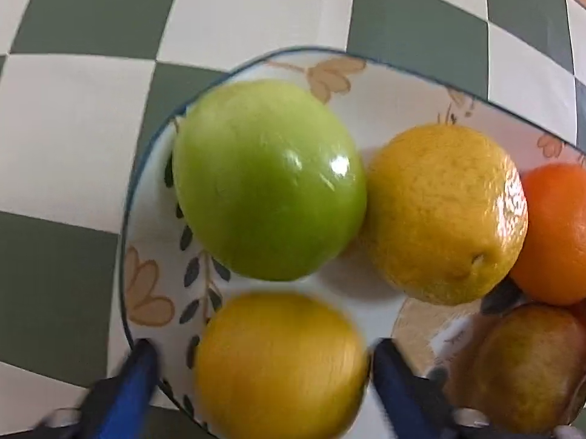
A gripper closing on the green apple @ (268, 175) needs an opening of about 51 millimeters.
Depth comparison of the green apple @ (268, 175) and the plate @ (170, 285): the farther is the plate.
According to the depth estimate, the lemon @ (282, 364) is 101 millimeters from the camera.
